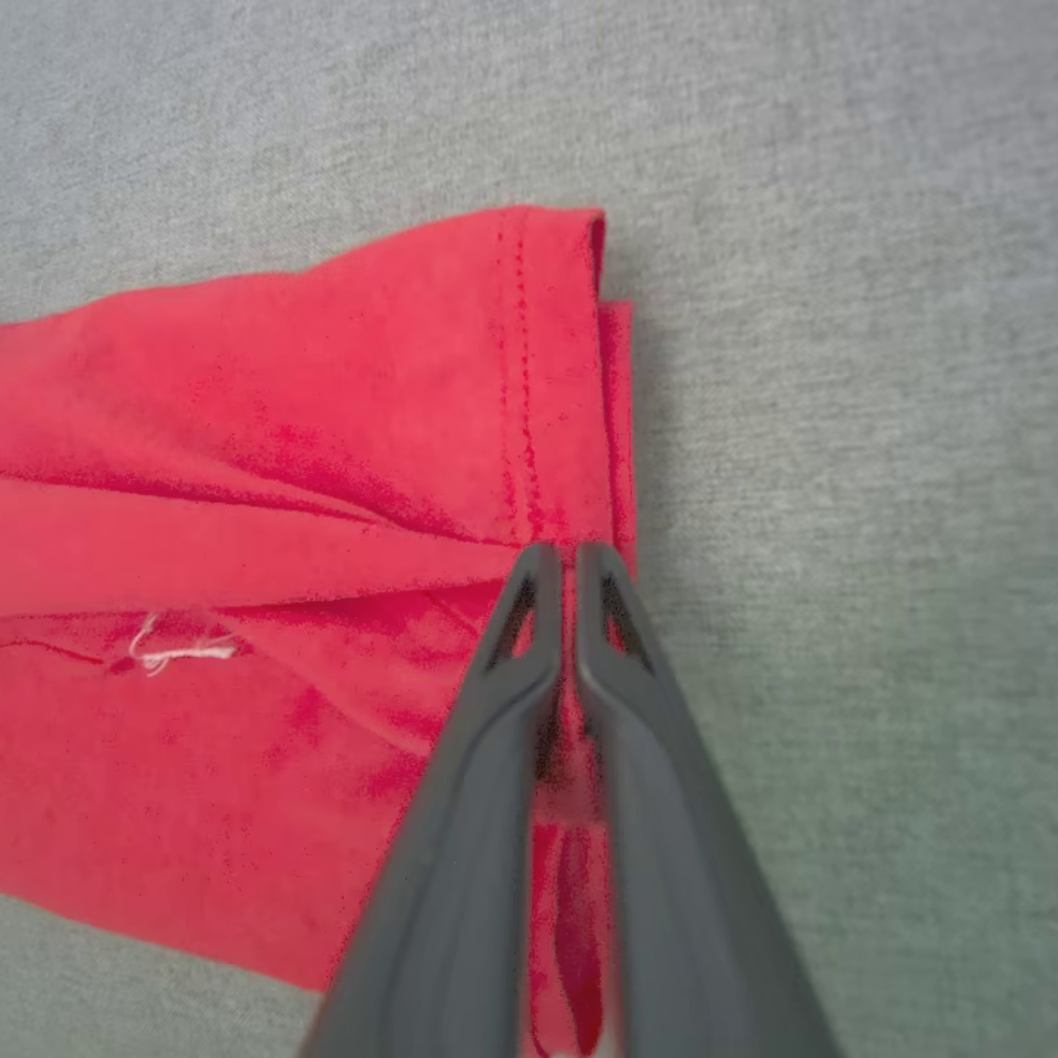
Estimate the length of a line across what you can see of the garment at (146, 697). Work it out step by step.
Physical size ≈ 15.3 cm
Edges: (89, 305), (184, 949)
Size in the image = √((184 − 89)² + (949 − 305)²) = 651 px
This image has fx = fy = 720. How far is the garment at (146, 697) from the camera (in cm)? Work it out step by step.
Depth = focal length × physical size ÷ size in the image = 720 × 15.3 ÷ 651 = 16.9 cm
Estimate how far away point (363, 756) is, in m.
0.140
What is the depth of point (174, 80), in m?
0.200
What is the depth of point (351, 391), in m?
0.140
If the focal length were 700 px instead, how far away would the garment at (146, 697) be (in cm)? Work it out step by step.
Depth = focal length × physical size ÷ size in the image = 700 × 15.3 ÷ 651 = 16.5 cm
